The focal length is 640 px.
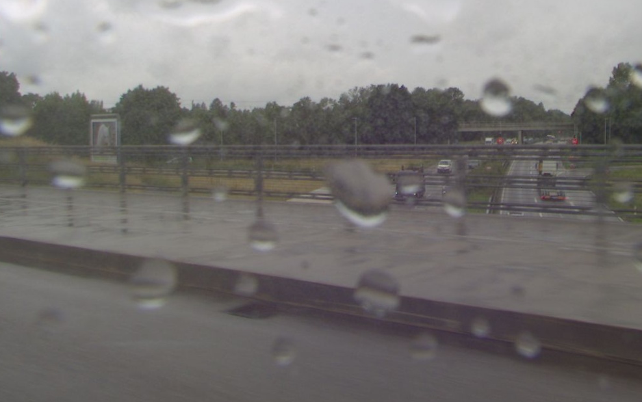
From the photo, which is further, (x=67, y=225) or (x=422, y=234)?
(x=67, y=225)

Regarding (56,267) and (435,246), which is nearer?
(435,246)

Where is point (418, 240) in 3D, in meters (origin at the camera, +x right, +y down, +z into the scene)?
(1.23, 0.47, 7.95)

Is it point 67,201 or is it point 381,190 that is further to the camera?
point 67,201

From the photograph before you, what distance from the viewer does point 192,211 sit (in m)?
11.3

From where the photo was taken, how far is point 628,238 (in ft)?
24.6

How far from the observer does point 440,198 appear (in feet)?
33.3

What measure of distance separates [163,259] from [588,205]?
5647mm

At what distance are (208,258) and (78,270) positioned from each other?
6.10ft

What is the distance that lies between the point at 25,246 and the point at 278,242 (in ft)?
11.7

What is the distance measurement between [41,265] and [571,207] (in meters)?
7.07

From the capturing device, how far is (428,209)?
1054cm

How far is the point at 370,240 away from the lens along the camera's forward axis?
26.2 ft

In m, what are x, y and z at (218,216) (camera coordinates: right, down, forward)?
(-1.60, 0.22, 10.57)

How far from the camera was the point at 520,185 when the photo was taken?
930cm

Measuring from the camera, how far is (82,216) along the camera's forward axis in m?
11.2

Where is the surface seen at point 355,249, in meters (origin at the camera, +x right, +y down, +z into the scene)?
(0.43, 0.54, 7.48)

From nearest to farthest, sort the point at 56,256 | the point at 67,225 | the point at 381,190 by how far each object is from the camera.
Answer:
the point at 56,256 < the point at 67,225 < the point at 381,190

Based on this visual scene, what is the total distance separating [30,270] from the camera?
8.08 m

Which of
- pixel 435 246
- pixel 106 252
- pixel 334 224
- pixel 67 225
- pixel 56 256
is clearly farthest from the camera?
pixel 67 225

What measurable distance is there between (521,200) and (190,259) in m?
4.93

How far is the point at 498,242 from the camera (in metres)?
7.50

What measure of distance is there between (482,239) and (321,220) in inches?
107
